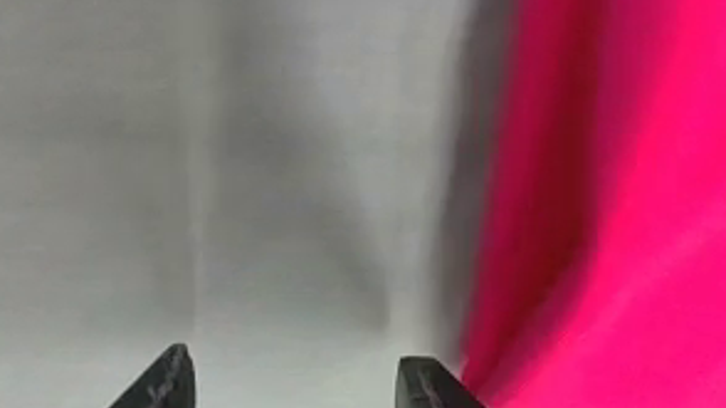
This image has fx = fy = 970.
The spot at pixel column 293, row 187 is 0 cm above the table.
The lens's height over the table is 13 cm.
